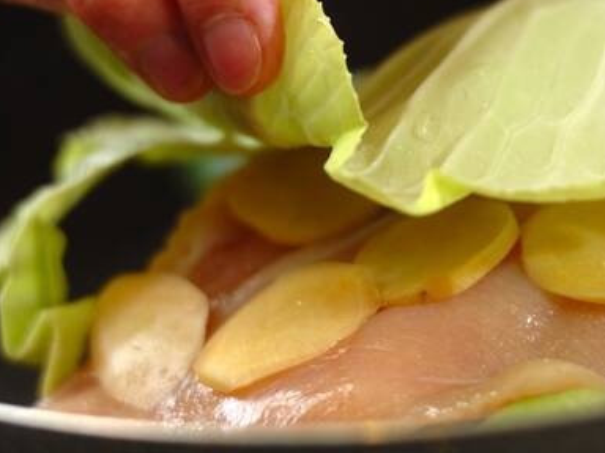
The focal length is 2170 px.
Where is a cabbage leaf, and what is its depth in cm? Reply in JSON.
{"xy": [579, 98], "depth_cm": 37.6}
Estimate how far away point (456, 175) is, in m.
0.36
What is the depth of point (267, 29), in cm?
36.1
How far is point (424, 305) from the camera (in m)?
0.37
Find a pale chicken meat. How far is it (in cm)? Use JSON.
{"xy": [509, 335], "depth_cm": 36.2}
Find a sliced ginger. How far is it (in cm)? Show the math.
Location: (289, 324)
Opposite edges: (197, 376), (371, 276)
Apparent size = √((371 − 197)² + (376 − 276)²) = 201 px
True size ≈ 3.4 cm
Depth = focal length × true size ÷ apparent size = 2170 × 3.4 ÷ 201 = 36.7 cm
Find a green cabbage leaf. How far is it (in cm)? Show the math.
Location: (44, 243)
Opposite edges: (3, 353), (142, 117)
Apparent size = √((142 − 3)² + (353 − 117)²) = 274 px
True size ≈ 5.4 cm
Depth = focal length × true size ÷ apparent size = 2170 × 5.4 ÷ 274 = 42.8 cm
